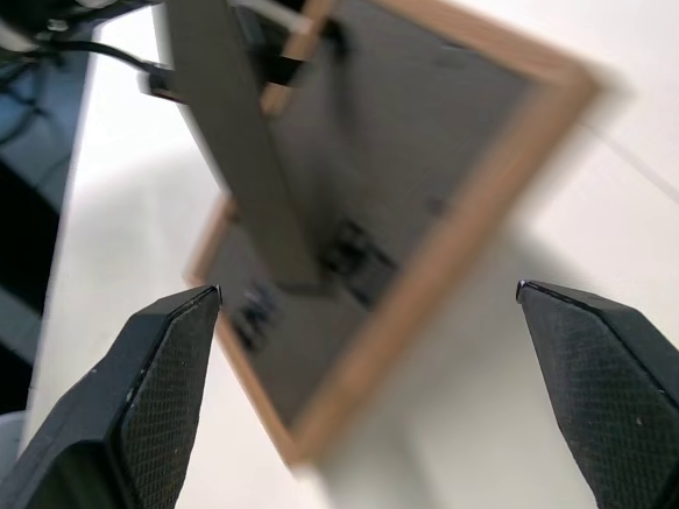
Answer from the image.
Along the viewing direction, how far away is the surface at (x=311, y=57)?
About 21.2 cm.
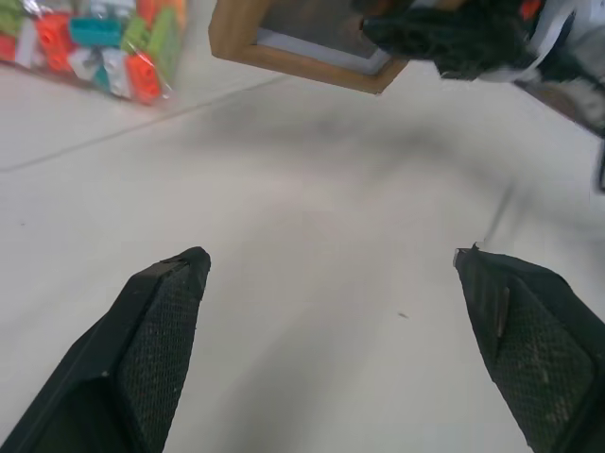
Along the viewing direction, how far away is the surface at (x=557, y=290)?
About 7.0 cm.
